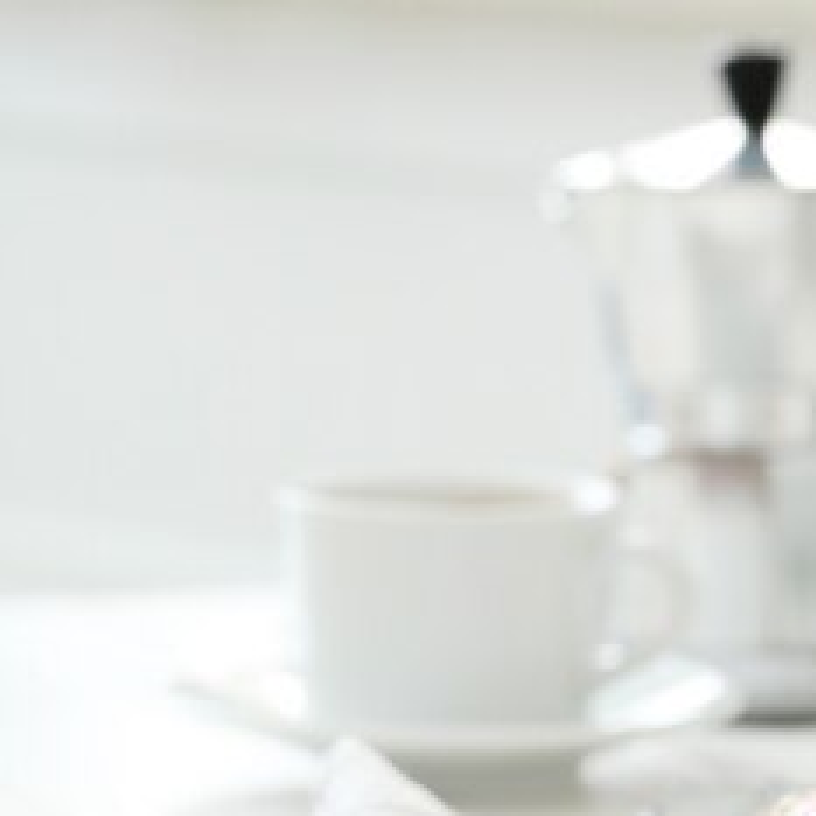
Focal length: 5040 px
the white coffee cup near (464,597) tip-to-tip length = 0.11 m.
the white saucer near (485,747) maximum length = 0.16 m.
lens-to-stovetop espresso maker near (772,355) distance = 1.57 m.
